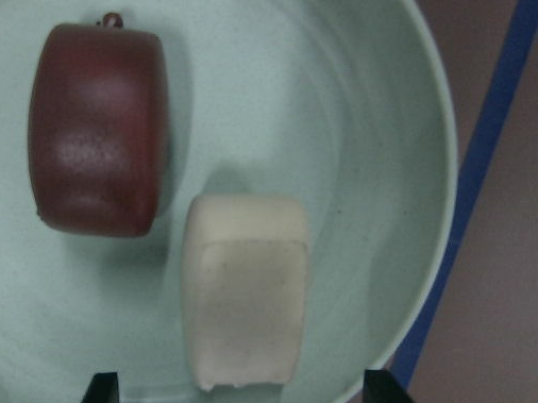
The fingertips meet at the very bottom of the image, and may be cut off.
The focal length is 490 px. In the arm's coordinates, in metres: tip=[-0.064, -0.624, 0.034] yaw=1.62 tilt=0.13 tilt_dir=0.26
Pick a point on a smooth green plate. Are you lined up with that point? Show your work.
Smooth green plate: pixel (309, 93)
Spot straight below the gripper: (230, 345)
Gap right in the image ≈ 0.027 m
Gap up in the image ≈ 0.095 m
Image right, in the arm's axes = (cos(yaw), sin(yaw)) = (cos(1.62), sin(1.62)) = (-0.049, 0.999)
Image up, in the arm's axes = (-sin(yaw), cos(yaw)) = (-0.999, -0.049)
Move = gap right * image right + gap up * image up = 0.027 * (-0.049, 0.999) + 0.095 * (-0.999, -0.049) = (-0.096, 0.022) m
Goal = tip + move = (-0.064, -0.624) + (-0.096, 0.022) = (-0.160, -0.602) m
Length of the move = sqrt((-0.096)^2 + 0.022^2) = 0.098 m
Lined up (within 0.02 m)? 0.098 >= 0.02, so no
